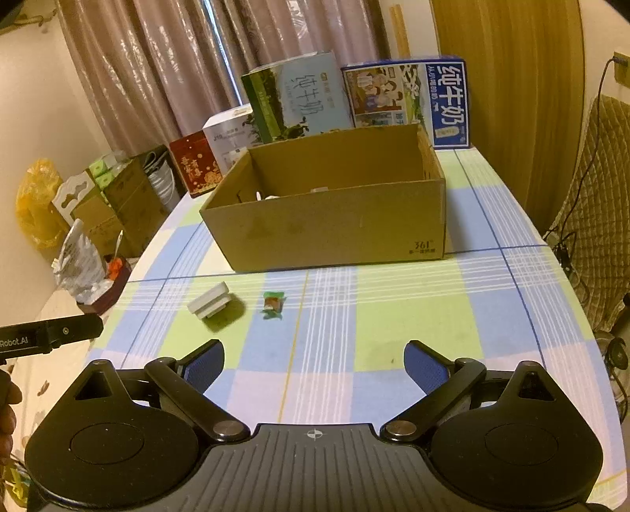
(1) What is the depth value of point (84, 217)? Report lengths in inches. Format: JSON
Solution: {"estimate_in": 40.3}
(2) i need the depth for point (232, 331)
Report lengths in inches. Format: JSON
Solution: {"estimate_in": 15.8}
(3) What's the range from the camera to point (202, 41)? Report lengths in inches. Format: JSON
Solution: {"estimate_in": 43.9}
